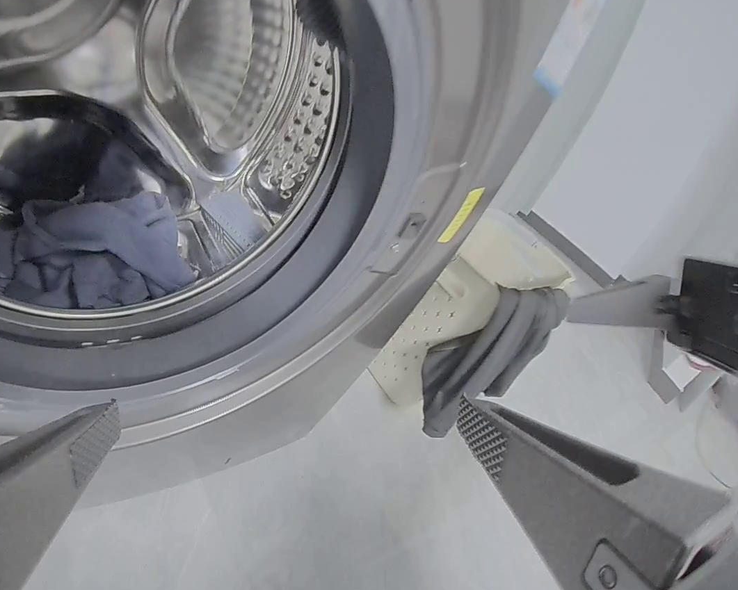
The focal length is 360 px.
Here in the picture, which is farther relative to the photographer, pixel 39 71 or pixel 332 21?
pixel 39 71

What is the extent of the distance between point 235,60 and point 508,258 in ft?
2.574

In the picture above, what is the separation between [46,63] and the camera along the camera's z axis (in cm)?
21.6

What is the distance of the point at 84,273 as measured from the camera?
0.263 meters

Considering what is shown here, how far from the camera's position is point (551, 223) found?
2338mm

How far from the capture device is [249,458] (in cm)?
53.4

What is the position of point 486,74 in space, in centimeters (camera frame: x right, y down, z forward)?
(8.1, -13.4, 20.2)

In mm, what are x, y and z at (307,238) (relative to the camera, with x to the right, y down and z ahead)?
(-48, -45, 284)

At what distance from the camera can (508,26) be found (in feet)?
0.584

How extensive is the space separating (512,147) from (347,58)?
173 mm

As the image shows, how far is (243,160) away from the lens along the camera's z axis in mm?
483

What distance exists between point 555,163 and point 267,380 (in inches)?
91.48

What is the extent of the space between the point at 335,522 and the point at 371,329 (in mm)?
375

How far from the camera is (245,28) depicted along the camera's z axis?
0.337m

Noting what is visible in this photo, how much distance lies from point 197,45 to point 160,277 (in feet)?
0.882

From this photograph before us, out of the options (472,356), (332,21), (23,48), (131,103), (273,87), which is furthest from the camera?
(472,356)

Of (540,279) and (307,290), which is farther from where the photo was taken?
(540,279)

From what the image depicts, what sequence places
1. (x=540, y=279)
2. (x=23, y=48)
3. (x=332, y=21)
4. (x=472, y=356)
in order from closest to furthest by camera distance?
(x=332, y=21) → (x=23, y=48) → (x=472, y=356) → (x=540, y=279)

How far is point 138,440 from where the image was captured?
0.279 metres

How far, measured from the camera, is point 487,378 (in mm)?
600

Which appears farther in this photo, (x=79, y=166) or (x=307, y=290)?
(x=79, y=166)

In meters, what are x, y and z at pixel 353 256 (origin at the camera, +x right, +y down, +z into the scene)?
(-0.011, -0.027, 0.262)

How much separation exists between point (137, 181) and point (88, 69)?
0.185 m
